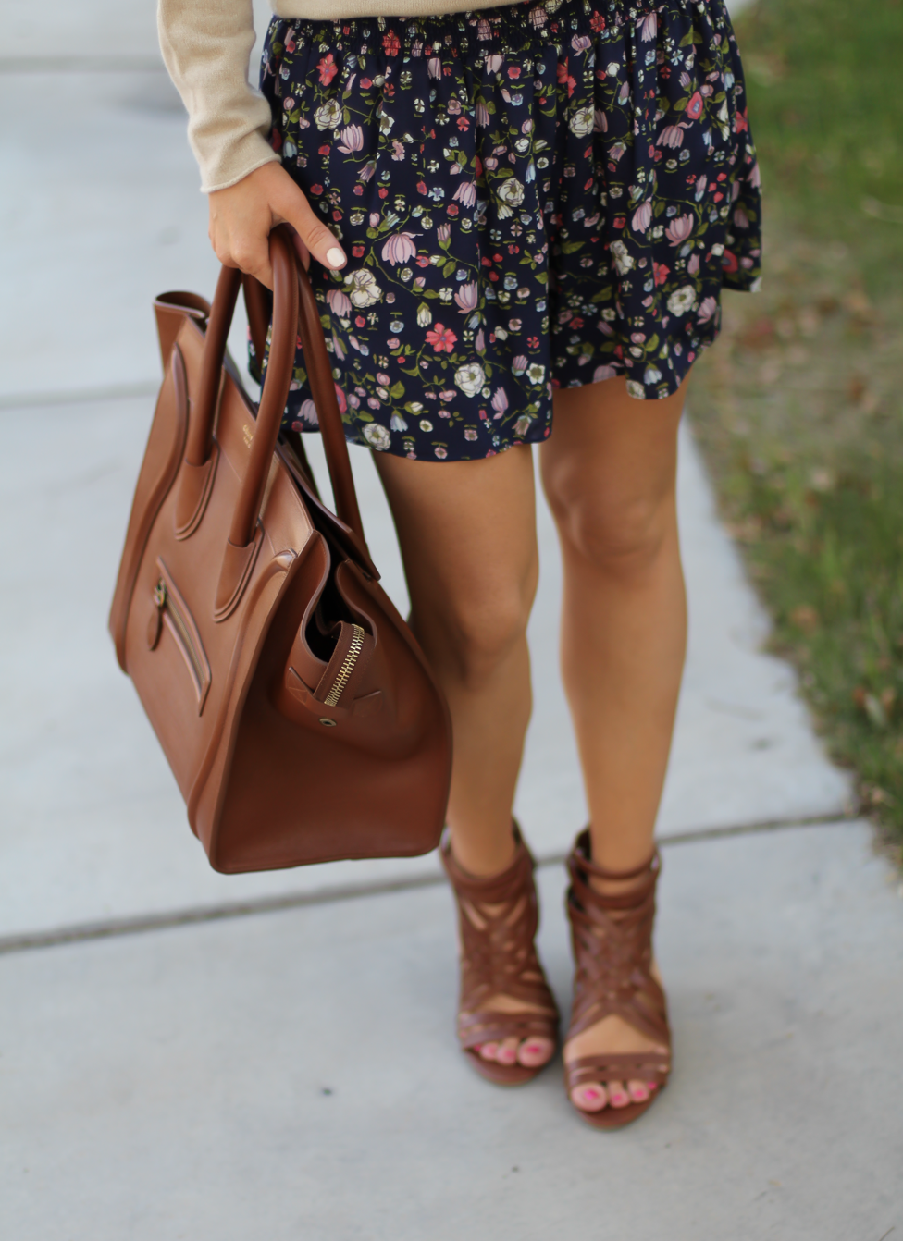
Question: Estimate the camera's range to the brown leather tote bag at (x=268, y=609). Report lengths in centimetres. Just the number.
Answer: 103

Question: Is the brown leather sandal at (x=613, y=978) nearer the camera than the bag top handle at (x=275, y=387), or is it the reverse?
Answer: bag top handle

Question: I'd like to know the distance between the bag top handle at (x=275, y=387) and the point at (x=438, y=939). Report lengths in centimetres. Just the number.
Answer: 59

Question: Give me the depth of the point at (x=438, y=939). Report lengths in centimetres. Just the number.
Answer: 145

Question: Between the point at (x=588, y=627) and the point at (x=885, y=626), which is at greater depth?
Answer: point at (x=885, y=626)

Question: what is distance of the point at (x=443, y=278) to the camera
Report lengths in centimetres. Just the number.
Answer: 104

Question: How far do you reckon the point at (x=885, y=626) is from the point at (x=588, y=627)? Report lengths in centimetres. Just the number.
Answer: 54

